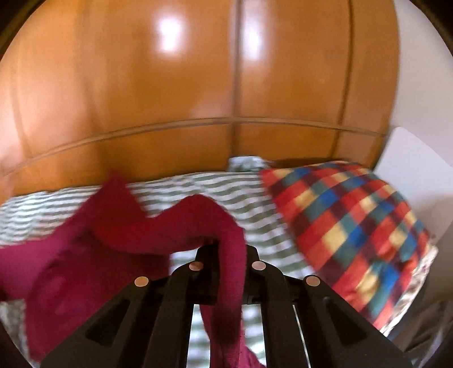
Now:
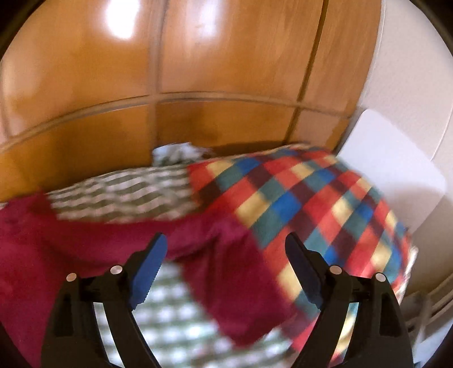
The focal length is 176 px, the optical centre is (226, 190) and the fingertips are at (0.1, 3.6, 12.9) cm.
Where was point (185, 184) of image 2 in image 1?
[257, 184]
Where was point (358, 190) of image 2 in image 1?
[383, 192]
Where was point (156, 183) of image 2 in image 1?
[235, 181]
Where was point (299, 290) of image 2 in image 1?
[337, 247]
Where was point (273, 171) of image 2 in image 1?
[320, 176]
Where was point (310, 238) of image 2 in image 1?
[343, 218]
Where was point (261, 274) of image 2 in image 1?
[311, 236]
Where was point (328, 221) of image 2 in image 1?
[357, 209]
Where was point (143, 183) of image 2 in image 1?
[225, 181]
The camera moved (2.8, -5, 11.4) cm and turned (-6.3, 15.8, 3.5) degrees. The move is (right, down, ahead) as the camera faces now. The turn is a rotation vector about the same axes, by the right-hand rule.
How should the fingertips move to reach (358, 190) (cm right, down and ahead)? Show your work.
Match in image 1: (383, 192)
Lens distortion: too large to triangulate
Depth ≈ 24.2 cm
Right of the camera ≈ 23.2 cm
Down from the camera ≈ 0.1 cm
Offset = (right, down, depth) - fingertips = (23.2, 0.1, 24.2) - (0.1, 3.6, 12.9) = (23.1, -3.5, 11.3) cm
Between the fingers? no
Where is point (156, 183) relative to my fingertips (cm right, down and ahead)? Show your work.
Match in image 1: (235, 181)
Lens distortion: too large to triangulate
Depth ≈ 27.1 cm
Right of the camera ≈ -11.4 cm
Down from the camera ≈ -1.1 cm
Offset = (right, down, depth) - fingertips = (-11.4, -1.1, 27.1) - (0.1, 3.6, 12.9) = (-11.5, -4.7, 14.2) cm
Between the fingers? no
